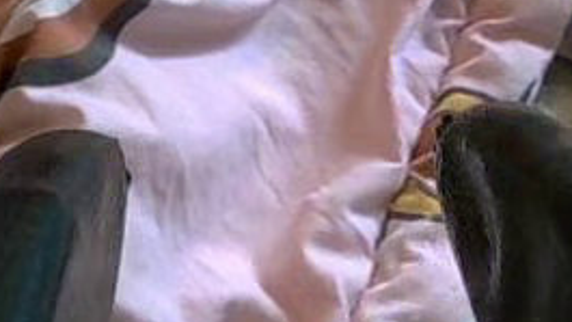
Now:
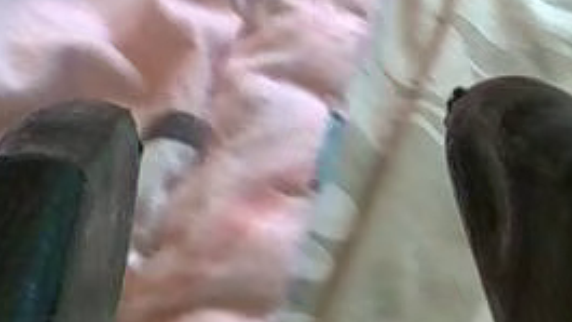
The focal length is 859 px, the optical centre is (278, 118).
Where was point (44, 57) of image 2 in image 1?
[211, 310]
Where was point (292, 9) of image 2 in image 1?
[417, 258]
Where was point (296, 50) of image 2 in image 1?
[423, 300]
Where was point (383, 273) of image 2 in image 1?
out of view
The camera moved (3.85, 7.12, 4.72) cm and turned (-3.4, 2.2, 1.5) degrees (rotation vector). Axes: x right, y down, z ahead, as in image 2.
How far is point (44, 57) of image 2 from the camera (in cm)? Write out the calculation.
In image 1: (211, 310)
Lens distortion: small
With the camera's turn undone = (211, 310) rotated by (3.4, -2.2, -1.5) degrees = (183, 260)
Shift in y = 260 - 57 = 203 px
Pixels from centre = 260 - 118 = 142 px
Depth = (focal length * move down - pixels from centre * move ahead) / shift = (859 * 7.12 - 142 * 4.72) / 203 = (6116.08 - 670.24) / 203 = 5445.84 / 203 = 26.8 cm
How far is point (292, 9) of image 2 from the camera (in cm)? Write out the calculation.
In image 1: (417, 258)
Lens distortion: small
With the camera's turn undone = (417, 258) rotated by (3.4, -2.2, -1.5) degrees = (385, 202)
Shift in y = 202 - 9 = 193 px
Pixels from centre = 202 - 118 = 84 px
Depth = (focal length * move down - pixels from centre * move ahead) / shift = (859 * 7.12 - 84 * 4.72) / 193 = (6116.08 - 396.48) / 193 = 5719.6 / 193 = 29.6 cm
